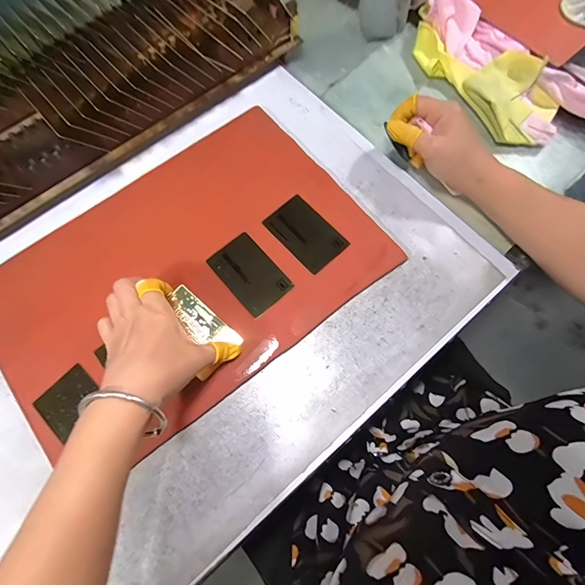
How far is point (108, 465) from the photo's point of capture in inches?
9.14

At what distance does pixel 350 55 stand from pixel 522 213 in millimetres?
308

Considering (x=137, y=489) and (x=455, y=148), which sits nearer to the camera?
(x=137, y=489)

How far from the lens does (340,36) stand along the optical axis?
503mm

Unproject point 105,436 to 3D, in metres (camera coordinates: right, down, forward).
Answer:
(-0.121, 0.093, 0.236)

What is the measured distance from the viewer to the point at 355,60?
0.486m

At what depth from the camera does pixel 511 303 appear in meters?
1.155

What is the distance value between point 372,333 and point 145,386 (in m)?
0.212

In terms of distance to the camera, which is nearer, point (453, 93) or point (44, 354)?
point (44, 354)

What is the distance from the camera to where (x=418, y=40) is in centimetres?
47.6

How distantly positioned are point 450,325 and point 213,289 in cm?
23.8

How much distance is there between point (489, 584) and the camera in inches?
5.78

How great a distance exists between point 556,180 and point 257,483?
0.473 metres

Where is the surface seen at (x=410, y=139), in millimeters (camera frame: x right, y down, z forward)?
(123, -159, 381)

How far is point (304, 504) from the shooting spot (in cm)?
43.8

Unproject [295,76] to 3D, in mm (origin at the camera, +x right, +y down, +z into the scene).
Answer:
(4, -285, 484)

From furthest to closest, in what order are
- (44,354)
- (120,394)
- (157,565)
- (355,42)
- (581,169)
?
(355,42)
(581,169)
(44,354)
(157,565)
(120,394)

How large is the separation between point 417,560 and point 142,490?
24.5cm

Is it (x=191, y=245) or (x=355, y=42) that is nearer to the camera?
(x=191, y=245)

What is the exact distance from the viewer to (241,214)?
1.311 ft

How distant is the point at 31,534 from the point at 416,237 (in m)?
0.388

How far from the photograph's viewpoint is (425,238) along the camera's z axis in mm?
391

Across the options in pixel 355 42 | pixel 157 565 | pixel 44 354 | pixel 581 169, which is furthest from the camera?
pixel 355 42
